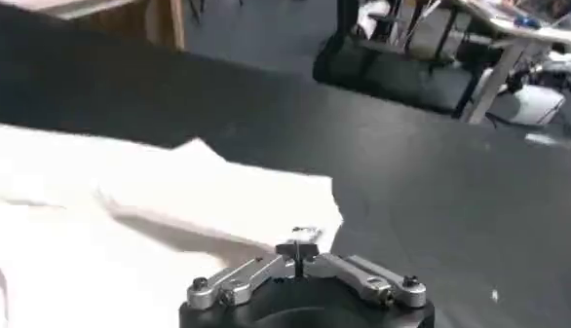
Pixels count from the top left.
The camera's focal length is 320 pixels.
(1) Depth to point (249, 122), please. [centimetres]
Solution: about 44.8cm
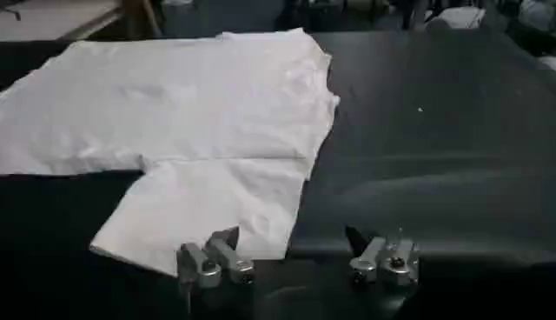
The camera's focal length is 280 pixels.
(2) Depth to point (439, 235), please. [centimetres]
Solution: about 27.5cm
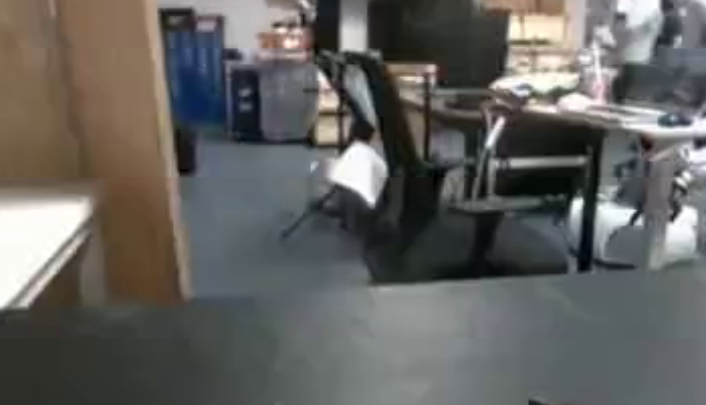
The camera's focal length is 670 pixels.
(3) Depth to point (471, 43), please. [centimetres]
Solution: about 237.0cm
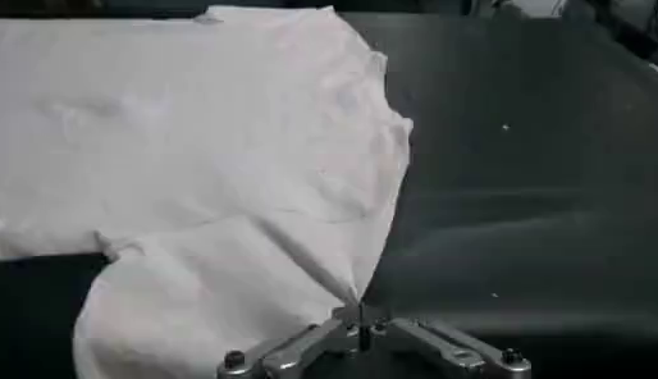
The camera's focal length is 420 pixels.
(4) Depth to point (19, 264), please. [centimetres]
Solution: about 29.4cm
